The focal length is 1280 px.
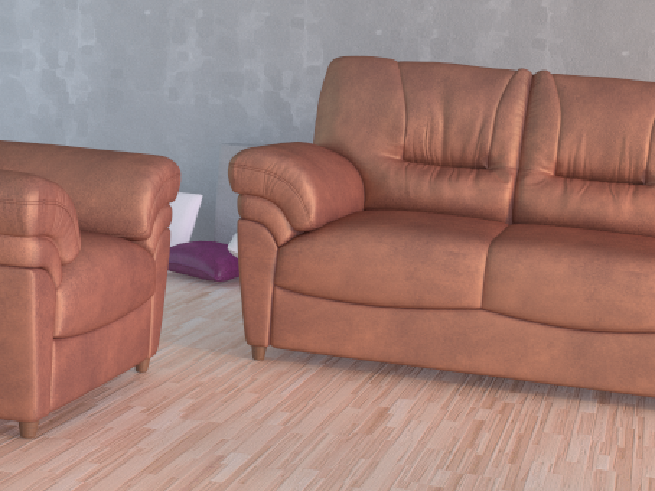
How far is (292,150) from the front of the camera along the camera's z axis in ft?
13.2

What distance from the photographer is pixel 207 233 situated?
5.80m

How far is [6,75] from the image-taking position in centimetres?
595

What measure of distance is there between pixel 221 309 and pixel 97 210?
4.06 feet

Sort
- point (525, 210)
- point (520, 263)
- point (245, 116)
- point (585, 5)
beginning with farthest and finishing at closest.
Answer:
point (245, 116), point (585, 5), point (525, 210), point (520, 263)

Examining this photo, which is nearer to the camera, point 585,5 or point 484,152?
point 484,152

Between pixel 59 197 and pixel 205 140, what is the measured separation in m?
2.79

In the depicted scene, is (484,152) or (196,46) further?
(196,46)

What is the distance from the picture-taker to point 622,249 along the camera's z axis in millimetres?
3760

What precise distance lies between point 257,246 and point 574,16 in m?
2.08

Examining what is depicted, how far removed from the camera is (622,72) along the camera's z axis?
207 inches

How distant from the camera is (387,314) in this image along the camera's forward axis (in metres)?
3.84

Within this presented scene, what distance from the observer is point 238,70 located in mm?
5673

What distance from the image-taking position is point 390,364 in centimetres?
406

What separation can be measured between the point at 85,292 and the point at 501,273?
1.23m

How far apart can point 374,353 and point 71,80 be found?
2.62 meters

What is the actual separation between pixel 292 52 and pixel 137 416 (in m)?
2.66

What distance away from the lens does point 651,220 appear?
4173 millimetres

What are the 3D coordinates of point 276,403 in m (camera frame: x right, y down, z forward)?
(-0.14, 0.43, 3.51)

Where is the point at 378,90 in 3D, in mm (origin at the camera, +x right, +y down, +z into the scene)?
(182, -547, 4514)

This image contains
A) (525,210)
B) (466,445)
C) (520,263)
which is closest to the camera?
(466,445)

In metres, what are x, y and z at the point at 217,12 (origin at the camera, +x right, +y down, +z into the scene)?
(-0.48, -1.02, 5.67)

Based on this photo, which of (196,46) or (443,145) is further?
(196,46)
